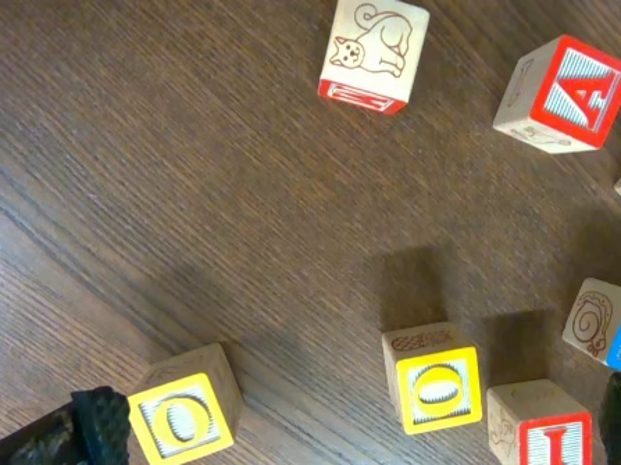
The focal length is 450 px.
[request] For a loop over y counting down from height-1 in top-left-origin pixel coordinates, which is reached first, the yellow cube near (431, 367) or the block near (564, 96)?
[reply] the yellow cube
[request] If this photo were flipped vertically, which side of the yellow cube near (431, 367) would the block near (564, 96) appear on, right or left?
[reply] right
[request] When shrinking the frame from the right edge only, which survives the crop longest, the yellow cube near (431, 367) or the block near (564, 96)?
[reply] the yellow cube
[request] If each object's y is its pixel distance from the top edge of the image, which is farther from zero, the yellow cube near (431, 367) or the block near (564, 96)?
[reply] the yellow cube
